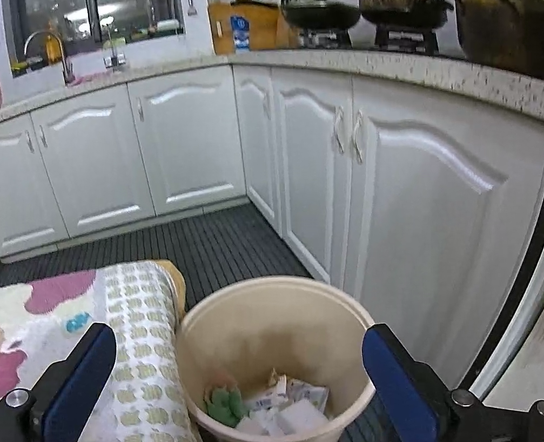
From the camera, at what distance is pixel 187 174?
5.016 feet

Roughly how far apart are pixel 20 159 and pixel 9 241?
44.6 cm

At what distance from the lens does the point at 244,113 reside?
1376 millimetres

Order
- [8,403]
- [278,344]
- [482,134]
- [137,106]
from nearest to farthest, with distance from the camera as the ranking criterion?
[8,403] < [482,134] < [278,344] < [137,106]

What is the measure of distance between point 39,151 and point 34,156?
0.110 feet

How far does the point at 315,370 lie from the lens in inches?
21.30

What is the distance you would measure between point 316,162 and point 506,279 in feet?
1.959

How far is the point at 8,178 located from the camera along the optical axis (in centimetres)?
117.1

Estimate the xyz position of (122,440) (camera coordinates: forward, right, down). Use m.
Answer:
(0.212, -0.119, 0.182)

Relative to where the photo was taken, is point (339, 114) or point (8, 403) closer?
point (8, 403)

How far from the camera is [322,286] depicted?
0.476 meters

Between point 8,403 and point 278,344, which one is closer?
point 8,403

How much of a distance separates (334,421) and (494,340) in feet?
1.007

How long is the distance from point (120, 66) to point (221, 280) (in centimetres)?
128.5

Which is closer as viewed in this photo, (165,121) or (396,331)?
(396,331)

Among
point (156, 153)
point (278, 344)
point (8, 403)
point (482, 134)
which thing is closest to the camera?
point (8, 403)

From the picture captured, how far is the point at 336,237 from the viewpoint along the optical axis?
34.77 inches

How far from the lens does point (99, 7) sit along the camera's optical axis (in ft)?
5.026

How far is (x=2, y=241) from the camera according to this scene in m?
1.275

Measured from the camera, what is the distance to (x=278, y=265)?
1.247 meters

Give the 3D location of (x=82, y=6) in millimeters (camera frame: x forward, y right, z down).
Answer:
(1486, -1101, -1352)

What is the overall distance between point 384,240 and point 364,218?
0.077 metres

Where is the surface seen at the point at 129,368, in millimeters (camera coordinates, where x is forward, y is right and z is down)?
(282, -137, 144)
